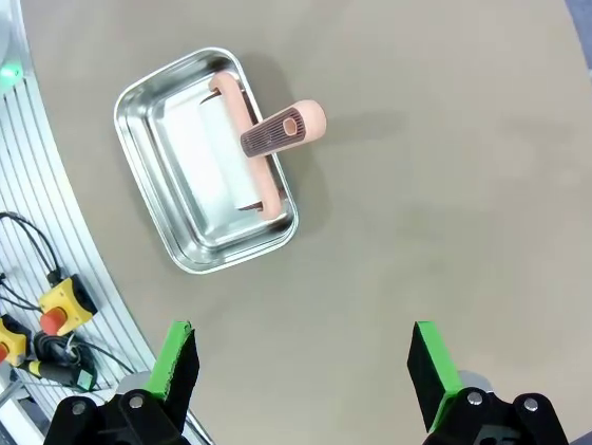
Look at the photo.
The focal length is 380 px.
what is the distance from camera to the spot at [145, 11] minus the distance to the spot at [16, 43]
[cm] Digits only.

-15.0

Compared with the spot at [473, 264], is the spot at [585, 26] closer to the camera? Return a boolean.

false

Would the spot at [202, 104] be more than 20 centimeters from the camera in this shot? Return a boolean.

true

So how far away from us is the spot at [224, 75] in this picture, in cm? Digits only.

29.8

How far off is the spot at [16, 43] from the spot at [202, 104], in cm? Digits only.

49.7

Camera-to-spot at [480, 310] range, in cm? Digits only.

38.5

